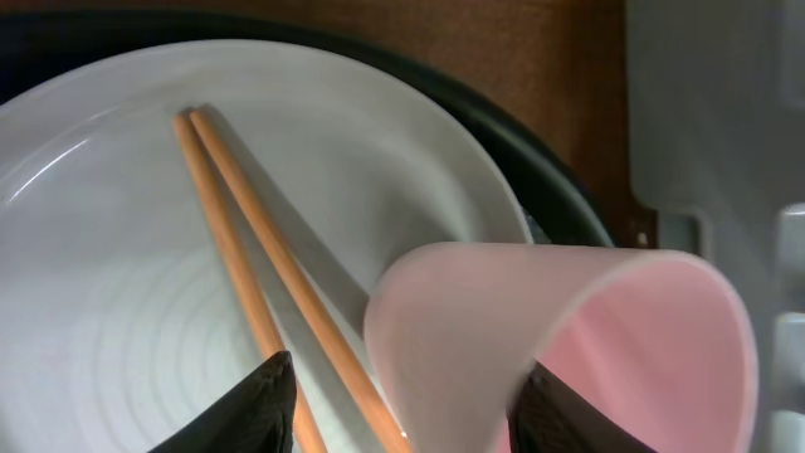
fingertips—the pink cup near <627, 316> distance (millimetres)?
Around 57 mm.

Vertically, in the tool's frame, how far is it from the tool tip's line to the shallow black tray near <54, 42> (millimetres)?
Up 69 mm.

Determine the left-right offset of the shallow black tray near <54, 42> from the fingertips. (Unit: millimetres)
Left 82 mm.

